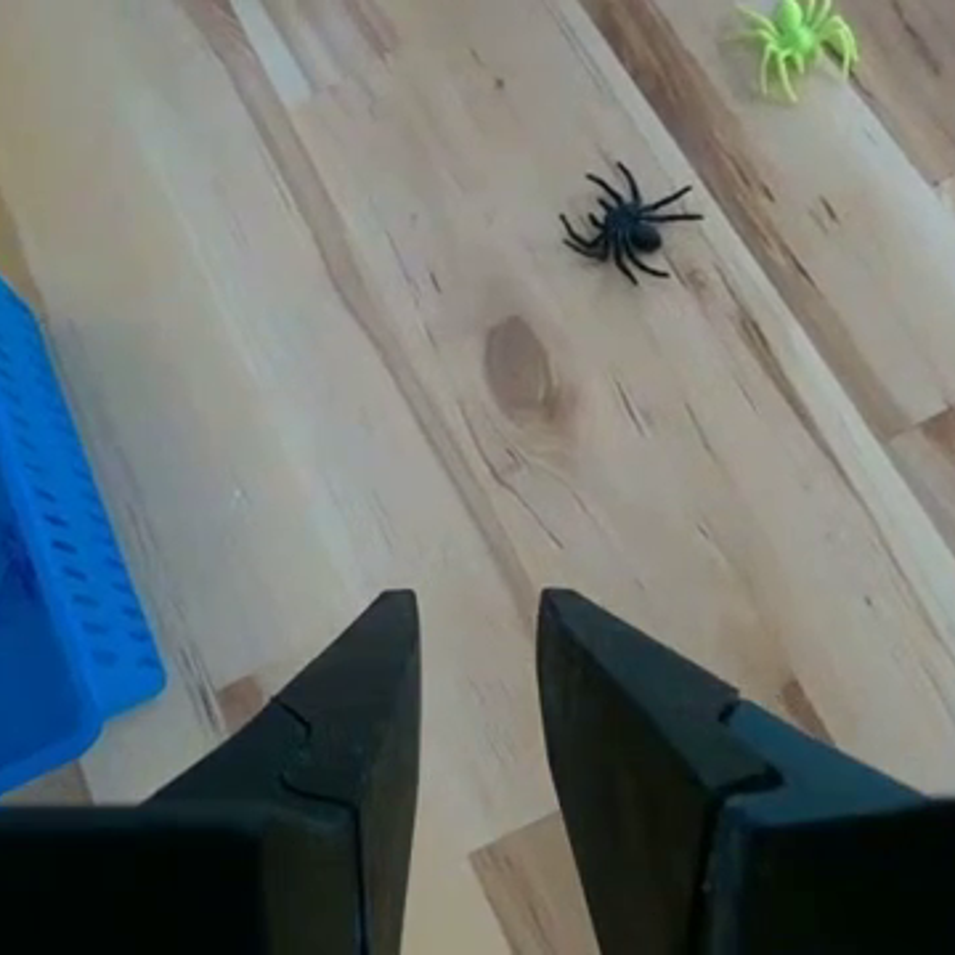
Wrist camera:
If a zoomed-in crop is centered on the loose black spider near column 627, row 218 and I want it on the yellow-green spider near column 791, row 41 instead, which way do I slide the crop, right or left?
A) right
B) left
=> A
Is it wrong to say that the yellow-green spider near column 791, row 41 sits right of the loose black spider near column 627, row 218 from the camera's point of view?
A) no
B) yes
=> A
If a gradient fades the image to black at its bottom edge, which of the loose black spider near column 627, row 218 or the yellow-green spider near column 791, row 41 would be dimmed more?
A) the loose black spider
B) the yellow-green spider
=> A
